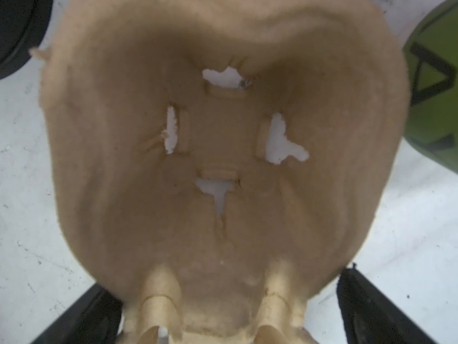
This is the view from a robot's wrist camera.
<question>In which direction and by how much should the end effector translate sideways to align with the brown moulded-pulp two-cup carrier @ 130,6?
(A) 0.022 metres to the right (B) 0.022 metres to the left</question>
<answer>(B)</answer>
